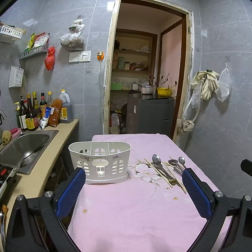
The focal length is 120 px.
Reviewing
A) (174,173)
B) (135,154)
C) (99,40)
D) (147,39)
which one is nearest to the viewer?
(174,173)

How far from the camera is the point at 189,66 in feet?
2.94

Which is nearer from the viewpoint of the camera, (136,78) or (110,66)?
(110,66)

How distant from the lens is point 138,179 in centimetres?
38.7

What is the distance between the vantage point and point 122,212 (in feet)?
0.85

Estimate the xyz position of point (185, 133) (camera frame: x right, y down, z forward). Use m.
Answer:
(0.556, 0.060, 1.025)

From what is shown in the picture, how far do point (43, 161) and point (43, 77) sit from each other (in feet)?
2.39

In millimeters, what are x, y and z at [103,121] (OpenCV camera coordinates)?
(-187, -37, 985)

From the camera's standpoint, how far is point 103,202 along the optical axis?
0.946ft

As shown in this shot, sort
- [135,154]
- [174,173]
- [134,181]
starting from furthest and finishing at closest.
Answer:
[135,154], [174,173], [134,181]

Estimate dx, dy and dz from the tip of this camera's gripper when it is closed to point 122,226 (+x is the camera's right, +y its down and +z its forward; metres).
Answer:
(-0.023, 0.203, 0.090)

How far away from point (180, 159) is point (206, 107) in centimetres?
66.0

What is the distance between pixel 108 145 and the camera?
0.39m

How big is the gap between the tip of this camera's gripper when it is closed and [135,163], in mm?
363

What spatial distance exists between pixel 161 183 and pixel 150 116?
111.3 cm

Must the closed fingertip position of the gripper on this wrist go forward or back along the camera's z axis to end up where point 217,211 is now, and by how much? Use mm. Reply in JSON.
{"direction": "back", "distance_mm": 87}

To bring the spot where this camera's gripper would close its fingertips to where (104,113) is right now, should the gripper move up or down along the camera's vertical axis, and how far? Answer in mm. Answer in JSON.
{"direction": "up", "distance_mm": 147}

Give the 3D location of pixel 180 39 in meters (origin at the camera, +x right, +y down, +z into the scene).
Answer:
(0.688, -1.159, 1.142)

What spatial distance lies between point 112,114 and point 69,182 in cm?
194.1

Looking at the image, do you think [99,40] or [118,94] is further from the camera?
[118,94]

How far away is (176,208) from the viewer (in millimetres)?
265

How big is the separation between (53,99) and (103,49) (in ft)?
1.83

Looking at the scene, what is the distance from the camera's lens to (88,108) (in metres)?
0.92

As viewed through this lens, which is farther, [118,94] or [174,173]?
[118,94]

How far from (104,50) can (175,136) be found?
41.23 inches

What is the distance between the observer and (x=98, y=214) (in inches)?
9.77

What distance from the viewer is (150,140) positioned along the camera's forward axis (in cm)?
67.3
